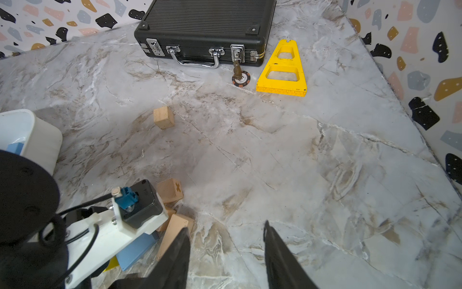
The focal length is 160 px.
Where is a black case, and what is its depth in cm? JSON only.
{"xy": [200, 22], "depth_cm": 34.5}
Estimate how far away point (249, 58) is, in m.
0.338
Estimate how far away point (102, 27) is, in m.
0.518
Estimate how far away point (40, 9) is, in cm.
46.0
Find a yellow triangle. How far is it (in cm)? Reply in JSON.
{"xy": [282, 73], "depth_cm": 34.3}
